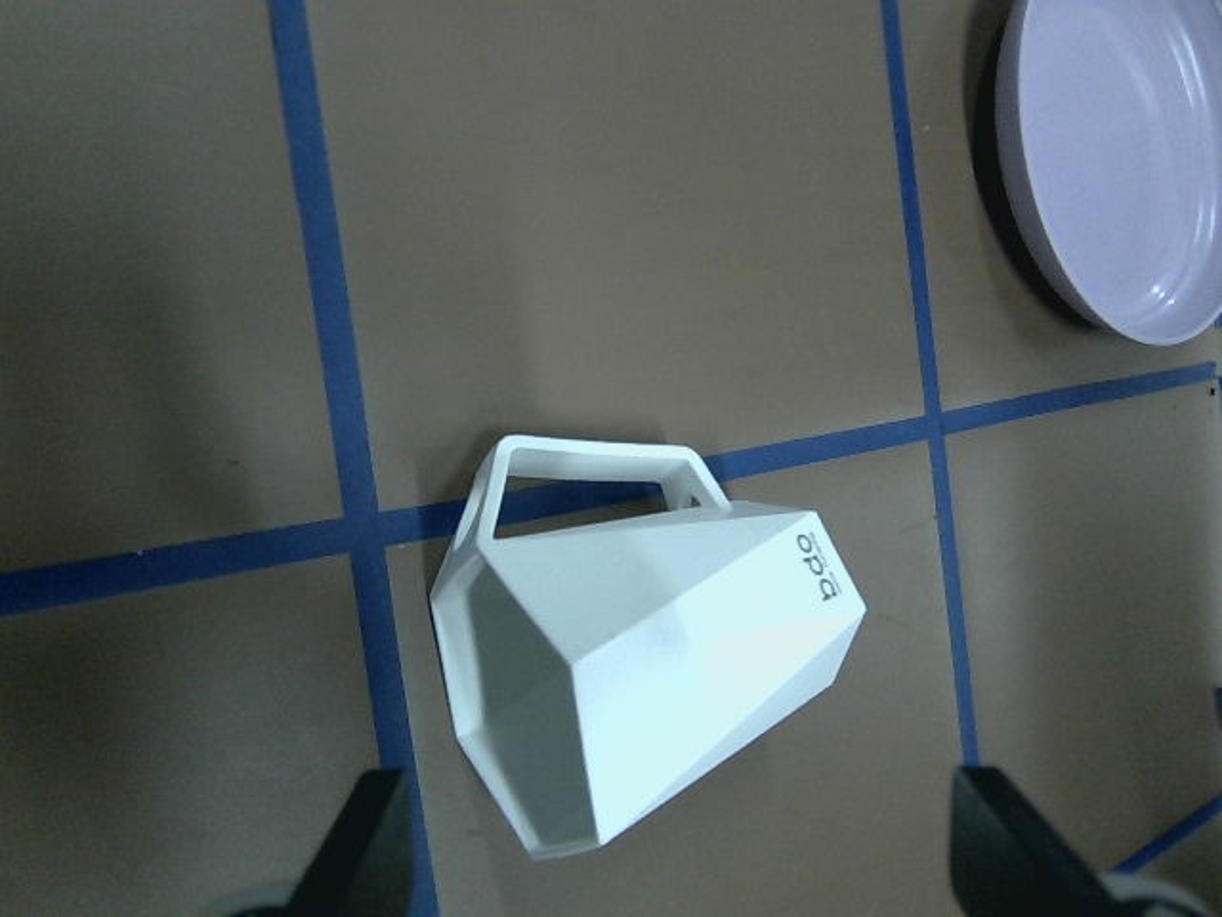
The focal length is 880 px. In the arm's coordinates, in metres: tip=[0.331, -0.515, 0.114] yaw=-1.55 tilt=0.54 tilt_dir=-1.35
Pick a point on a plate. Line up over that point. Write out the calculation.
Plate: pixel (1110, 85)
Where the gripper would land: (576, 721)
Offset right in the image ≈ 0.335 m
Offset up in the image ≈ 0.237 m
Image right, in the arm's axes = (cos(yaw), sin(yaw)) = (cos(-1.55), sin(-1.55)) = (0.021, -1.000)
Image up, in the arm's axes = (-sin(yaw), cos(yaw)) = (1.000, 0.021)
Move = offset right * image right + offset up * image up = 0.335 * (0.021, -1.000) + 0.237 * (1.000, 0.021) = (0.244, -0.330) m
Target = tip + move = (0.331, -0.515) + (0.244, -0.330) = (0.575, -0.845) m
Length of the move = sqrt(0.244^2 + (-0.330)^2) = 0.410 m
Lined up to begin with (within 0.02 m)? 0.410 >= 0.02, so no
